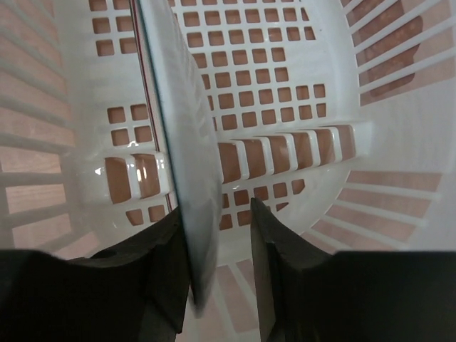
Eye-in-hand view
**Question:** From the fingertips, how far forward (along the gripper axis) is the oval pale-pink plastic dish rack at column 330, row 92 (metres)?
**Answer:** Around 0.19 metres.

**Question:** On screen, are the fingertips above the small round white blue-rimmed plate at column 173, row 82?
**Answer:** No.

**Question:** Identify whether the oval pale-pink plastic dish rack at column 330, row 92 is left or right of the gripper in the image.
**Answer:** Right.

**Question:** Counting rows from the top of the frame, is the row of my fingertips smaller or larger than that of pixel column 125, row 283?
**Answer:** Smaller.

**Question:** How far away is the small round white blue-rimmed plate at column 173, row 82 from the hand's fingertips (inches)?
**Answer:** Around 3 inches.

